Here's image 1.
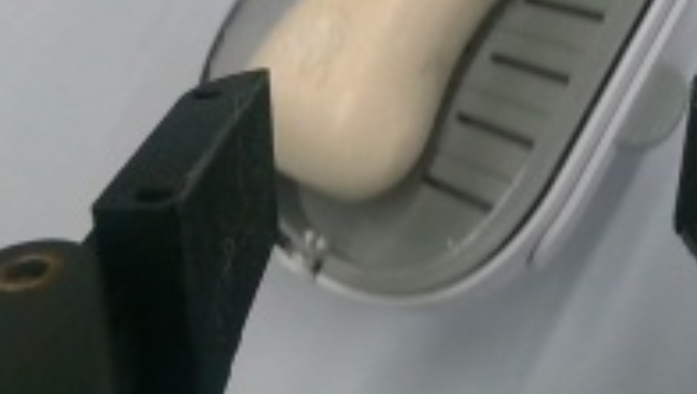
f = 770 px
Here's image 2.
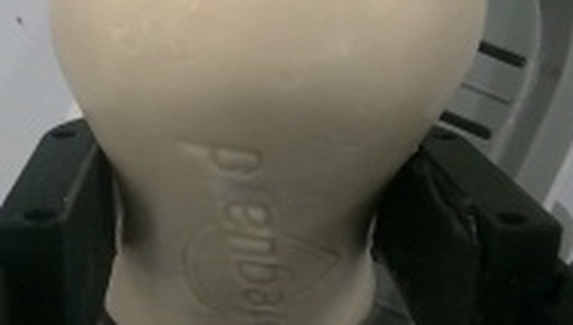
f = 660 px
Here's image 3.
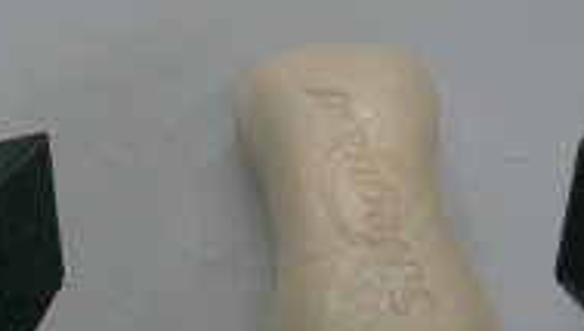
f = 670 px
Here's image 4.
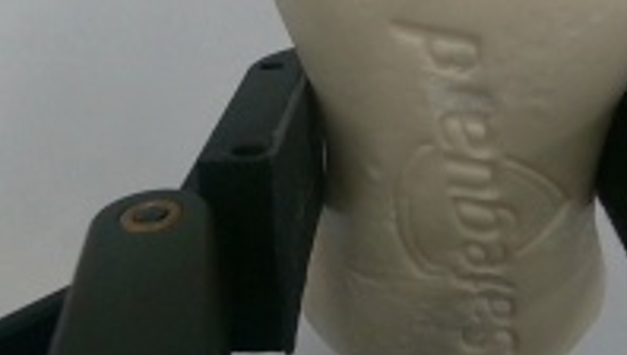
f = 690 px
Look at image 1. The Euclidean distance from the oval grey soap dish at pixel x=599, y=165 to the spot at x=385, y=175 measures 4.5 centimetres.
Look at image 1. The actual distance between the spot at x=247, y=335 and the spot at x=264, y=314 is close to 0.7 centimetres.
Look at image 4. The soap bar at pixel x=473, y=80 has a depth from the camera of 8.3 centimetres.
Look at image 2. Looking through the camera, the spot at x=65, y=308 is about 7.6 centimetres away.
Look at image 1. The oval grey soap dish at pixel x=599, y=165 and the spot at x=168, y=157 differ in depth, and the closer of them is the spot at x=168, y=157.
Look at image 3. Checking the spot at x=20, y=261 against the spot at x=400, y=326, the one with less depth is the spot at x=20, y=261.
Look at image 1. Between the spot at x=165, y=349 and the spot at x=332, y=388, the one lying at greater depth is the spot at x=332, y=388.
